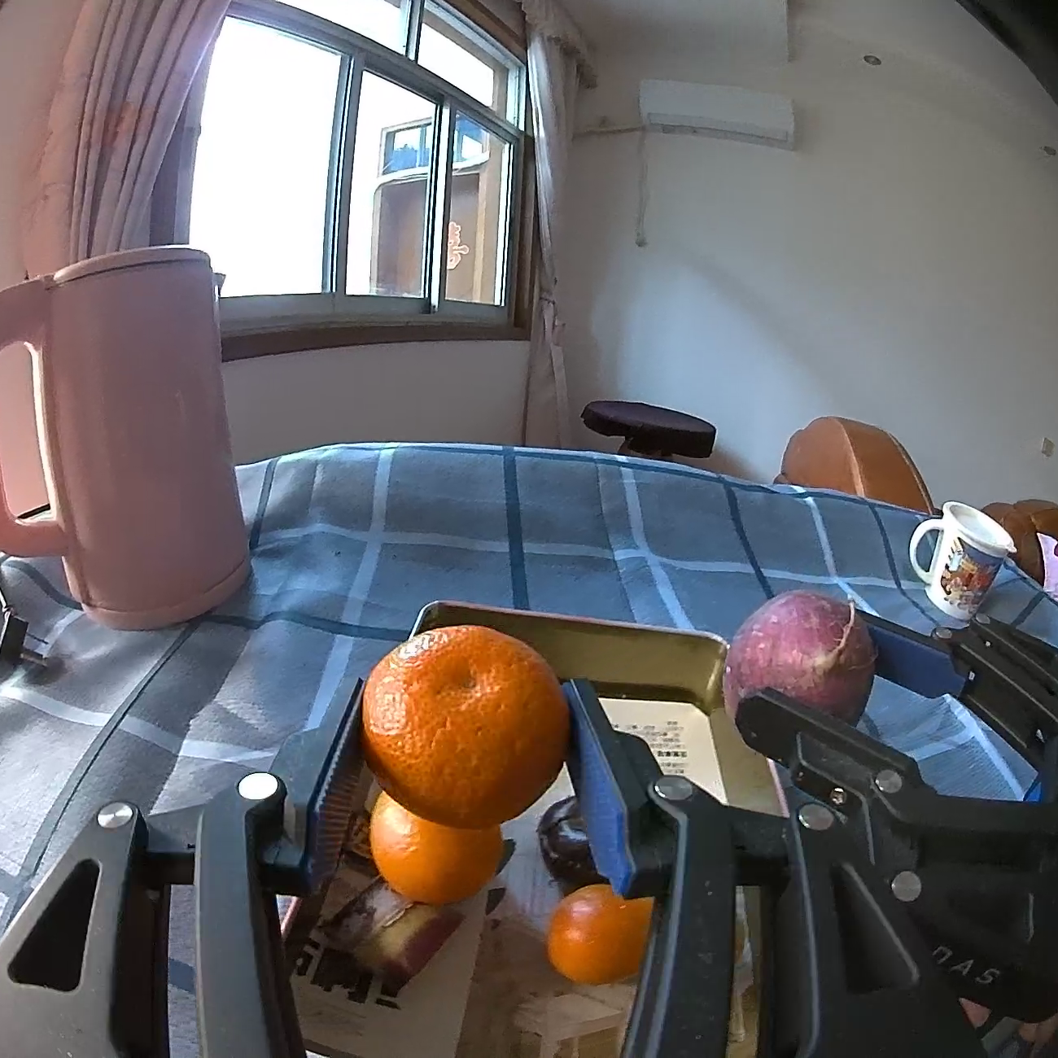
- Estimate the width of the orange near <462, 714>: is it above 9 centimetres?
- no
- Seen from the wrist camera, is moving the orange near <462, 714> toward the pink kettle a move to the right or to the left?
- left
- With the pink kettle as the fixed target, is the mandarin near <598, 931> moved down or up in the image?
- up
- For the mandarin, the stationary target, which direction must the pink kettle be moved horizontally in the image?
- right
